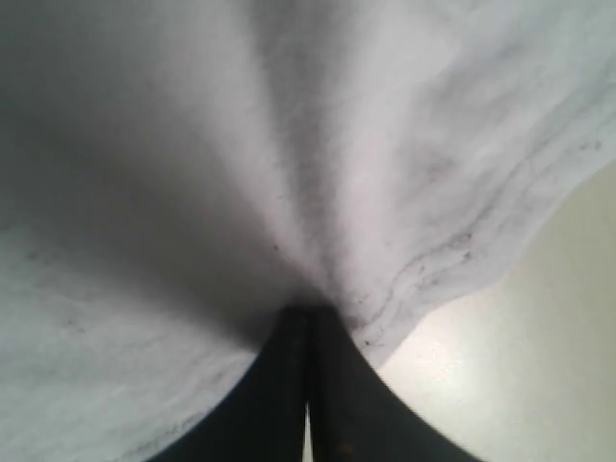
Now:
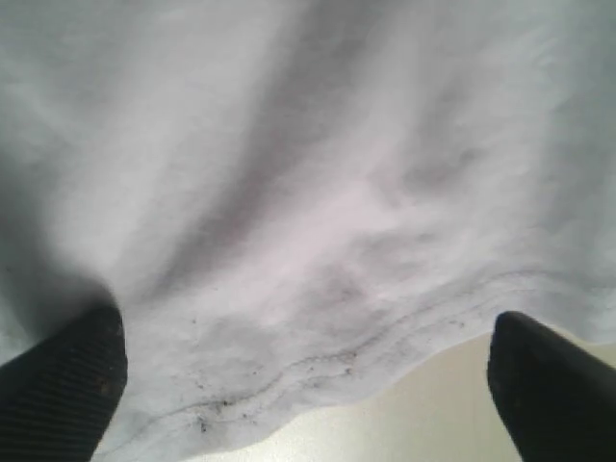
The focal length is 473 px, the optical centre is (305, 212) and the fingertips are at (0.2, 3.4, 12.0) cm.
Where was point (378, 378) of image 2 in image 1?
[508, 247]
